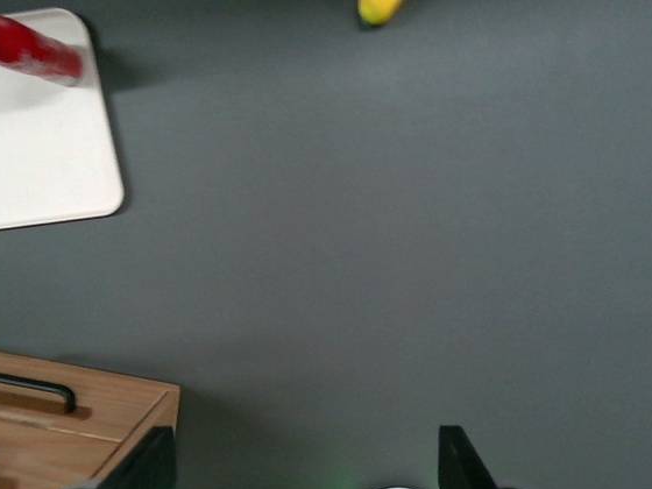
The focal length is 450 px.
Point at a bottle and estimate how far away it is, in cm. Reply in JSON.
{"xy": [11, 43], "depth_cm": 44.7}
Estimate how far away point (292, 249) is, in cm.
65.0
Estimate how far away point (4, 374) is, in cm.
56.5
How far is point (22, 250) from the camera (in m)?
0.647
